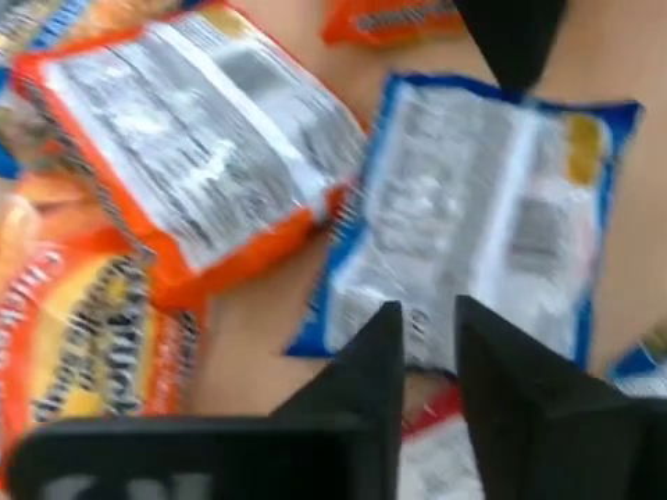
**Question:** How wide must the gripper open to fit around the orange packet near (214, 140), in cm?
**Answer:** 10.4 centimetres

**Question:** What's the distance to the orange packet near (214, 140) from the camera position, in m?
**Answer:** 0.186 metres

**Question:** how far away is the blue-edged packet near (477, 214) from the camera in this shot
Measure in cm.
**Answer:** 17.0 centimetres

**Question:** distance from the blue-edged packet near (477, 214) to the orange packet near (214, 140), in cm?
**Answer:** 11.1 centimetres

